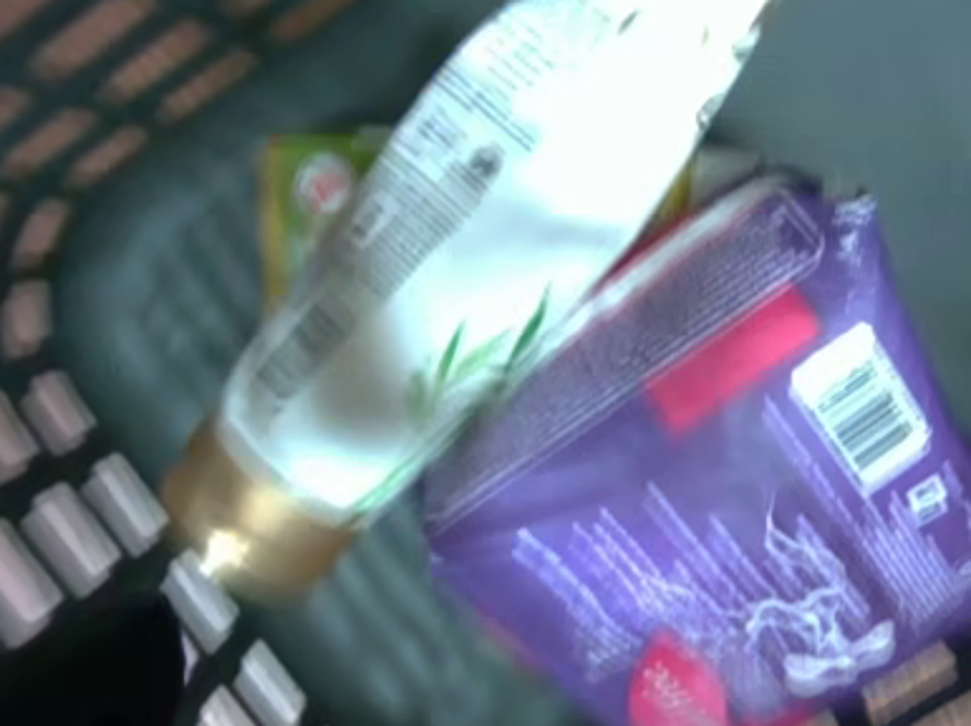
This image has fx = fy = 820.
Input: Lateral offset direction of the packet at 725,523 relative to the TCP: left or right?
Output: right
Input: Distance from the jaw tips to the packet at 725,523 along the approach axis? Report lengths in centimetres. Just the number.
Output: 7.6
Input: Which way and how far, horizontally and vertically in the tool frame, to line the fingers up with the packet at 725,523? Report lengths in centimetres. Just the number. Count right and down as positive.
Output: [2.9, 4.3]
